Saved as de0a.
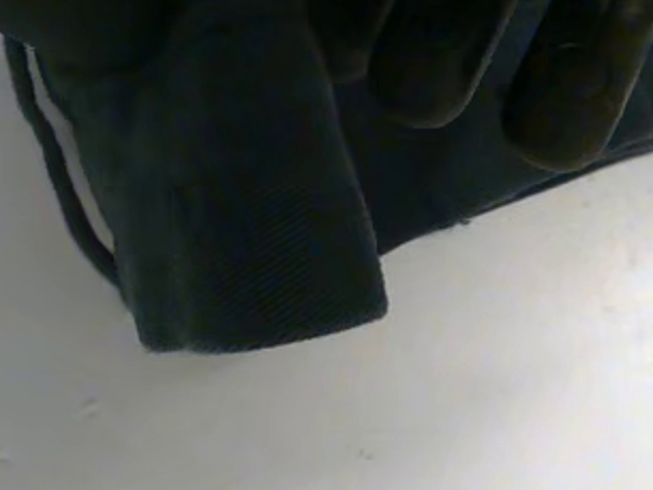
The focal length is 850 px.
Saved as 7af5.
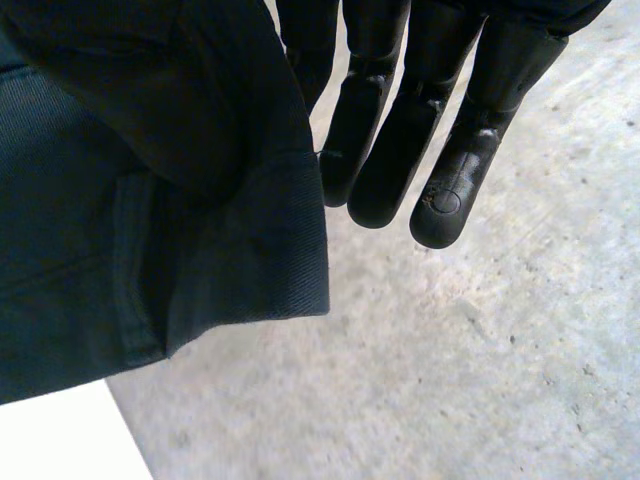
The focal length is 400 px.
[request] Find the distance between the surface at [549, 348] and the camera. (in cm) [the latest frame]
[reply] 58.0
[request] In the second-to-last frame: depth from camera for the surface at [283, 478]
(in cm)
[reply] 16.1
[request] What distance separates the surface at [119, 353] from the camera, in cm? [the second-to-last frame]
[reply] 15.1
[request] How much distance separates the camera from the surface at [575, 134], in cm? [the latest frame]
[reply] 63.2
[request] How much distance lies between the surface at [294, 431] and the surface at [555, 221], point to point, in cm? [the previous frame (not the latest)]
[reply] 7.8
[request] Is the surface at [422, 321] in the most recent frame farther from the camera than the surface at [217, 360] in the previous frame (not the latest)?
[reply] Yes.
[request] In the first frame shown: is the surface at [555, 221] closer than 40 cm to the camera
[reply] Yes.
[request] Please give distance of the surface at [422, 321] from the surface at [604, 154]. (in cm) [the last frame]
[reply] 39.5
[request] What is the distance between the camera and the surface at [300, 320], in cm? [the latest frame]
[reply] 64.6
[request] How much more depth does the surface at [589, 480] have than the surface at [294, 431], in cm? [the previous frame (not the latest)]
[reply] 2.8
